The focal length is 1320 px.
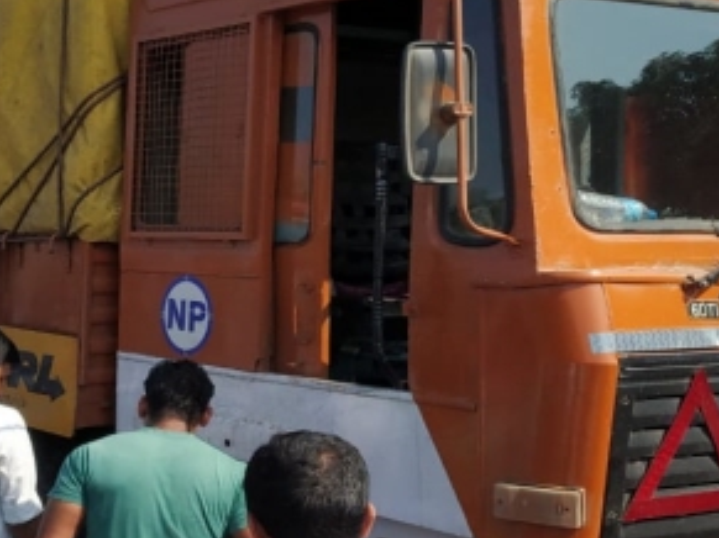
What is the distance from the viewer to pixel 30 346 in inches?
208

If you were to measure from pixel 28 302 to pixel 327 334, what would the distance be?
68.3 inches

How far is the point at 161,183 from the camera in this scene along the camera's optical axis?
4843mm

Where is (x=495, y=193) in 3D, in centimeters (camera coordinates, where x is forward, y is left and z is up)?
(374, -37, 21)

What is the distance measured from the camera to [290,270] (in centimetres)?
434

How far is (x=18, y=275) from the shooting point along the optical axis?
5501 mm

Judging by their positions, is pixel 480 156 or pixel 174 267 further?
pixel 174 267

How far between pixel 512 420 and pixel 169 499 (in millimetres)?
920

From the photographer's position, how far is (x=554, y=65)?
12.3ft

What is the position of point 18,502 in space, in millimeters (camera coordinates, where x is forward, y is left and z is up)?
(3969, 1043, -717)

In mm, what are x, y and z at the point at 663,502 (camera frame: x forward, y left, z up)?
(3585, -779, -603)

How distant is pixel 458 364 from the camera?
3723 mm

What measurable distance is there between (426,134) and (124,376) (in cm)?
184

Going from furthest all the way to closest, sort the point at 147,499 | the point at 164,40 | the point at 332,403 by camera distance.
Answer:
the point at 164,40, the point at 332,403, the point at 147,499

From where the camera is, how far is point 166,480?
3.45 metres

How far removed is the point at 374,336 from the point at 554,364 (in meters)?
0.87

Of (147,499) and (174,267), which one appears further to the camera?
(174,267)

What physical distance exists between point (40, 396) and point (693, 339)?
268 centimetres

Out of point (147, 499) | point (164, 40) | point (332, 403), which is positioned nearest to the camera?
point (147, 499)

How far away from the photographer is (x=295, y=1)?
14.3 feet

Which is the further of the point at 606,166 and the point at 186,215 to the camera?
the point at 186,215

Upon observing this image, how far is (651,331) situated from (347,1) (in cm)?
150

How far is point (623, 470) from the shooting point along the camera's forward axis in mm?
3474
